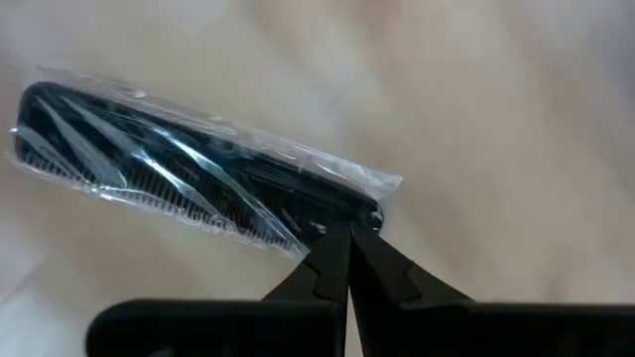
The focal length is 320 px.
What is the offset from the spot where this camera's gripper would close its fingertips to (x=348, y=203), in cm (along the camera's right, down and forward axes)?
(0.0, -1.0, 0.1)

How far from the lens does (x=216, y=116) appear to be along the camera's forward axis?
108 millimetres

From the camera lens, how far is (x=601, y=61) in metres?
0.11

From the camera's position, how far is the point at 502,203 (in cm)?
11.3

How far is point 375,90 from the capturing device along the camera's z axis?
0.11m

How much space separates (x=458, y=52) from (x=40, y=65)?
141 millimetres

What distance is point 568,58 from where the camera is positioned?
0.362 feet

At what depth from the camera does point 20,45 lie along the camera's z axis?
10.7cm

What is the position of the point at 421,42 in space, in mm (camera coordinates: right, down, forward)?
(35, -47, 109)

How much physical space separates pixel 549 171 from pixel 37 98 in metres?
0.18

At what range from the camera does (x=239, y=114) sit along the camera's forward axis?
0.11 meters

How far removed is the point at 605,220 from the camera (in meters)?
0.11

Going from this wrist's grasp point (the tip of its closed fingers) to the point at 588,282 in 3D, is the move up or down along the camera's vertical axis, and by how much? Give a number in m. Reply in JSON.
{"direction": "down", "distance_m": 0.018}

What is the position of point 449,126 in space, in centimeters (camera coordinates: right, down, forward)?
(4.6, -1.9, 11.1)

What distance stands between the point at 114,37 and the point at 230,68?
1.58 inches

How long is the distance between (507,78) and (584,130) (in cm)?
3.3

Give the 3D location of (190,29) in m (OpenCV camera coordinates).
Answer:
(-0.043, -0.051, 0.108)

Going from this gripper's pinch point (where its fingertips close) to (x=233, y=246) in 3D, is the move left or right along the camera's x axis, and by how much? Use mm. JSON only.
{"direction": "left", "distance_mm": 39}

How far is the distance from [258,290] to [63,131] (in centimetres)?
8.5

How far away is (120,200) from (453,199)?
4.53 inches

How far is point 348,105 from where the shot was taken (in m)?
0.11

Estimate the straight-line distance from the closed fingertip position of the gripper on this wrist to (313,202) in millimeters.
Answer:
16
